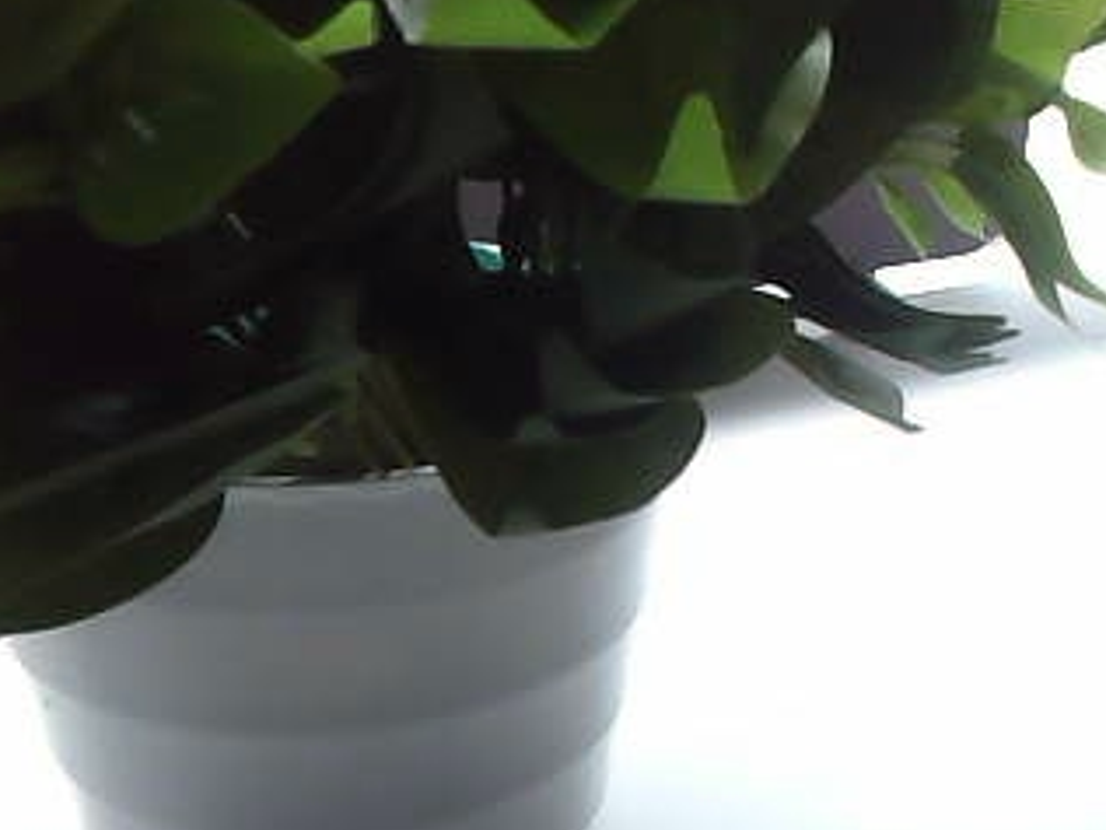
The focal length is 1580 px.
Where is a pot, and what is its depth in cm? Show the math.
Pixel: (330, 747)
Opposite edges: (31, 675), (603, 776)
Size in pixels = sqrt((603 - 31)^2 + (776 - 675)^2) = 581 px
Actual size ≈ 12.3 cm
Depth = focal length * actual size / size in pixels = 1580 * 12.3 / 581 = 33.4 cm
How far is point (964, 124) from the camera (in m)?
0.284
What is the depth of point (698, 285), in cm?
20.6
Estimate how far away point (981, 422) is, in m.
0.686
